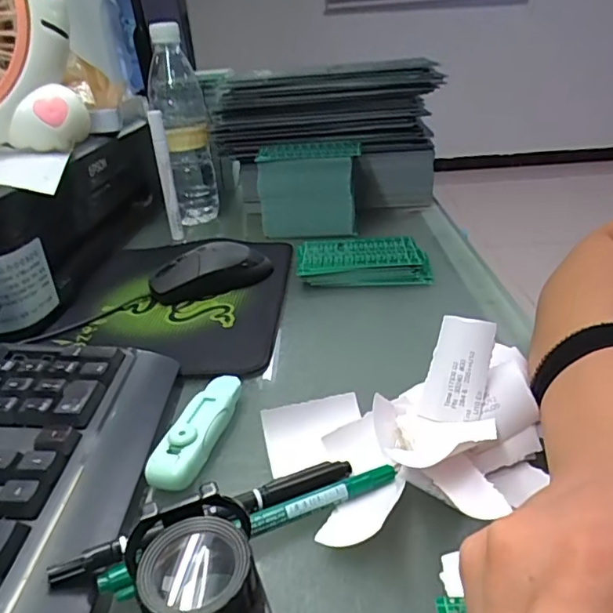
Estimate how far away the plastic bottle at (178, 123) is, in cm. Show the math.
Edges: (156, 23), (209, 221)
Physical size across the line of sight ~ 24.5 cm
Size in the image = sqrt((209 - 156)**2 + (221 - 23)**2) = 205 px
Focal length ~ 520 px
Depth = focal length * physical size / size in the image = 520 * 24.5 / 205 = 62.1 cm
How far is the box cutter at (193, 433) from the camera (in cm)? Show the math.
Edges: (235, 376), (158, 489)
Physical size across the line of sight ~ 7.9 cm
Size in the image = sqrt((235 - 158)**2 + (489 - 376)**2) = 137 px
Depth = focal length * physical size / size in the image = 520 * 7.9 / 137 = 30.0 cm
